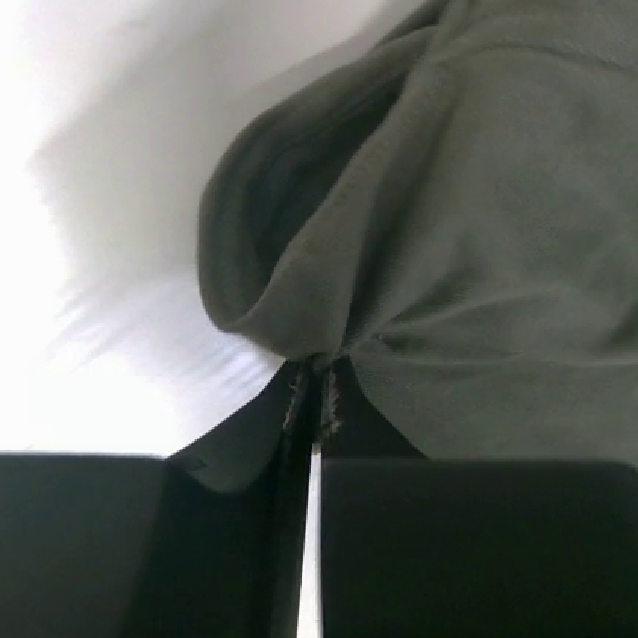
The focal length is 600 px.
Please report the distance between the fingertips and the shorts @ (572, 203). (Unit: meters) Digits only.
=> 0.083
